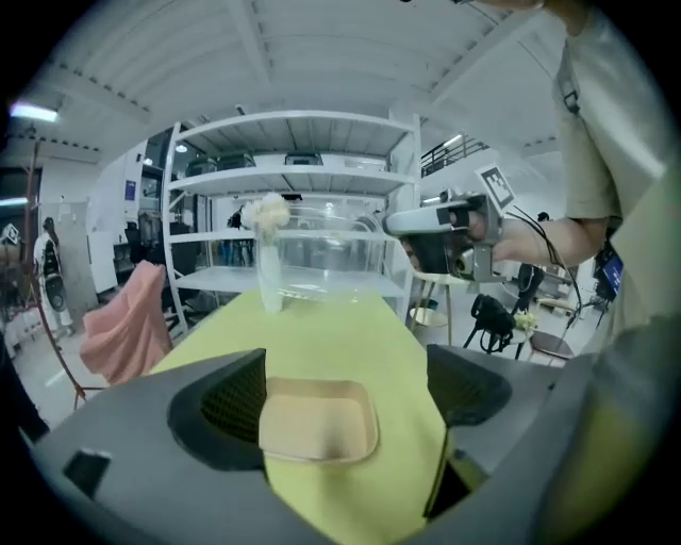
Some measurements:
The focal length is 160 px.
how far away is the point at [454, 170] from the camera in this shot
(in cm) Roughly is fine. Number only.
356

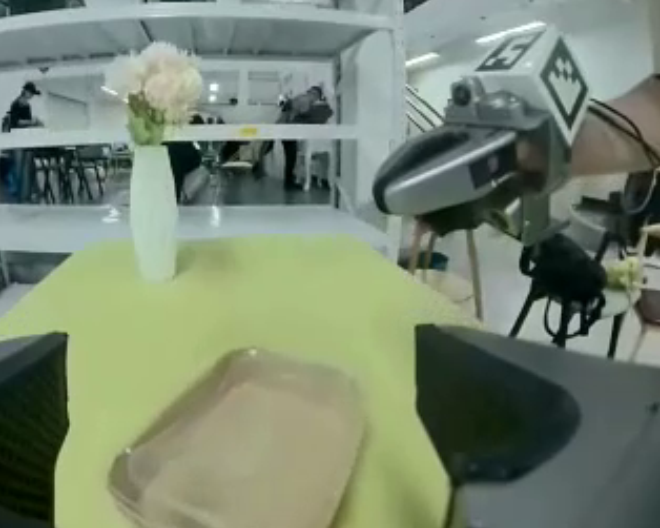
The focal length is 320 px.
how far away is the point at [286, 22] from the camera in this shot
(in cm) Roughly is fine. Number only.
92

